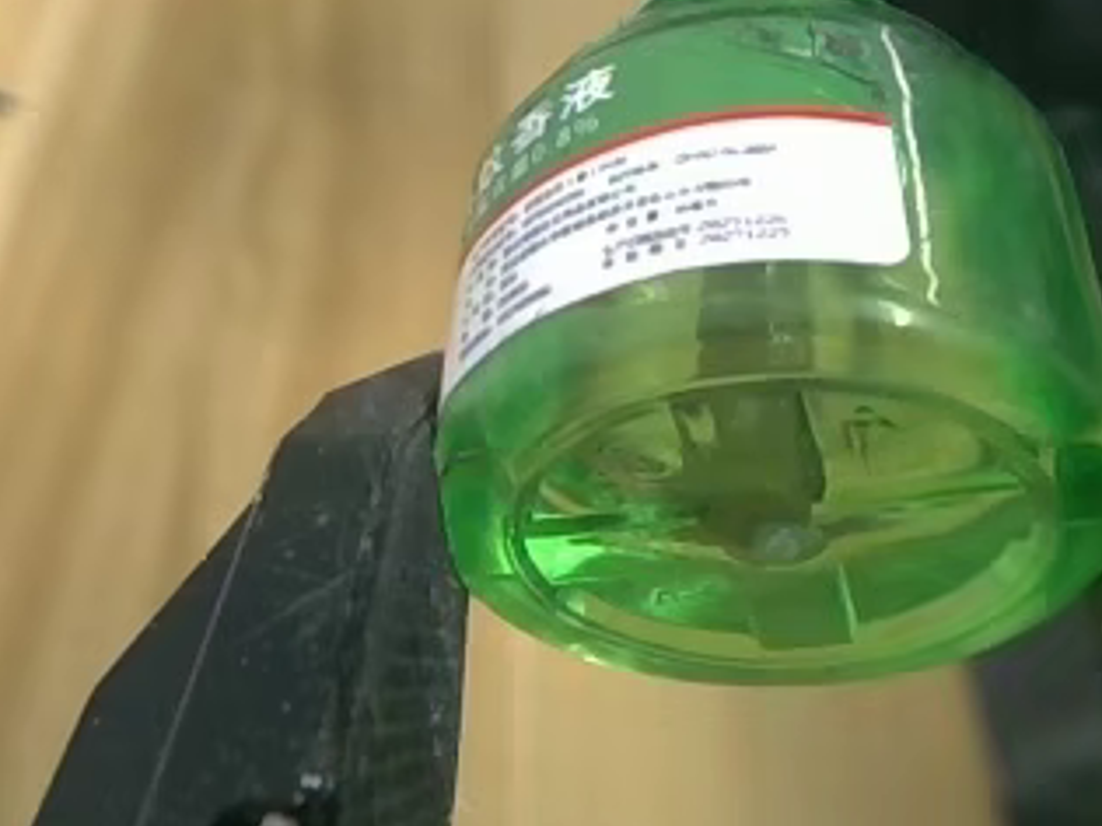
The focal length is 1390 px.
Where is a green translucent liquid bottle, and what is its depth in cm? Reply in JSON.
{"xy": [764, 351], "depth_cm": 7.2}
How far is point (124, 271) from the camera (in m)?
0.38
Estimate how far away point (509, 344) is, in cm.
7.8
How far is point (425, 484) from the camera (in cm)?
8.0
